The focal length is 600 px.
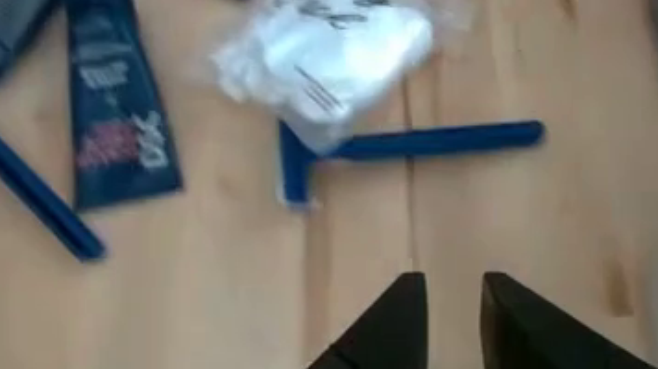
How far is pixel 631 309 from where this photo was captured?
22.6cm

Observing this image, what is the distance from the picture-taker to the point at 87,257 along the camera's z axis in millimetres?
253

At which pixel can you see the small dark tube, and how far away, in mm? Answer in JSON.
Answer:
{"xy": [113, 117], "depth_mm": 270}

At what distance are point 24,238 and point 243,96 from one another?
4.20 inches

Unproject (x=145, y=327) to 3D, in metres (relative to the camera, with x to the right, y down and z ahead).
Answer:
(-0.071, 0.056, 0.244)

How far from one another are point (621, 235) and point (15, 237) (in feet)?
0.82

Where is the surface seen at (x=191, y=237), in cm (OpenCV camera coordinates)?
(-5.5, 2.2, 25.7)

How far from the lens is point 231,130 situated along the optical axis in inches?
10.82

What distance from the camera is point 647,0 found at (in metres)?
0.28

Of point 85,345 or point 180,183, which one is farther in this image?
point 180,183

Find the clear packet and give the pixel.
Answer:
[324, 41]

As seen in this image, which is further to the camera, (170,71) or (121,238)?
(170,71)

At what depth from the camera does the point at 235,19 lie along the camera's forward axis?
0.978ft

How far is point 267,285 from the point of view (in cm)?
24.6

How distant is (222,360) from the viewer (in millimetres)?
236

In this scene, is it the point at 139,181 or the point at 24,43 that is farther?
the point at 24,43

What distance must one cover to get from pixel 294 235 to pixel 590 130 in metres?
0.14

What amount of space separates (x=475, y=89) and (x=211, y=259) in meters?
0.14

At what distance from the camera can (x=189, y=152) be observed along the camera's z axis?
273 mm
